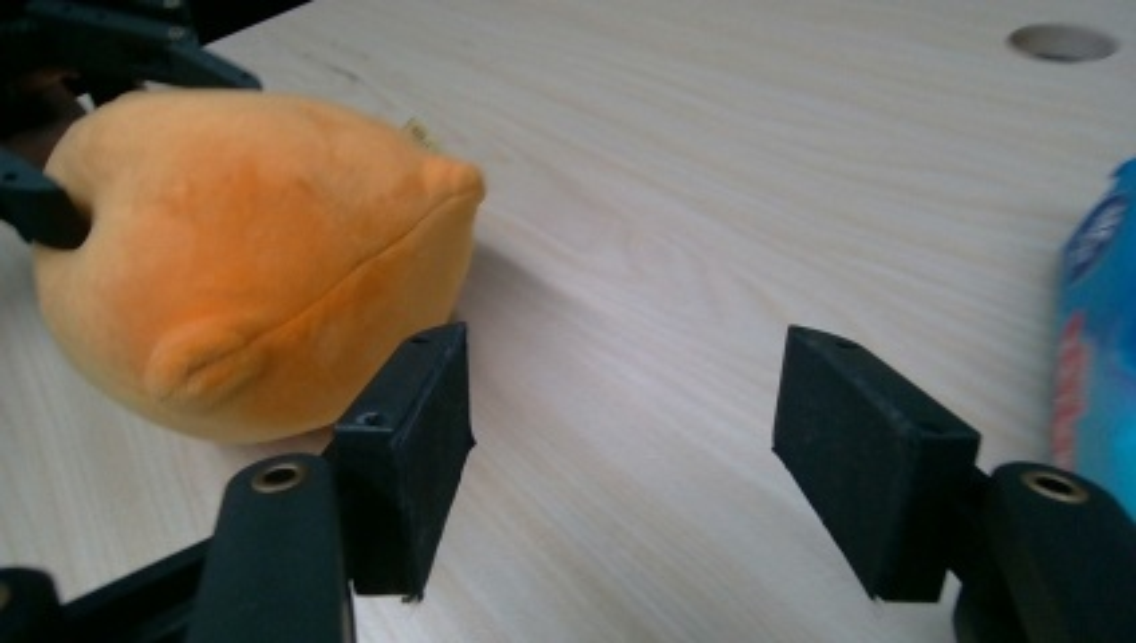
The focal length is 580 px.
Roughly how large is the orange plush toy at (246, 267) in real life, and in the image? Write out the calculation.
Physical size ≈ 10.1 cm
Endpoints: (211, 439), (282, 98)
Size in pixels = √((282 − 211)² + (439 − 98)²) = 348 px
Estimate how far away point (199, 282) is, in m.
0.148
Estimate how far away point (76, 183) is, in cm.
15.9
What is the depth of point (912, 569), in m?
0.072
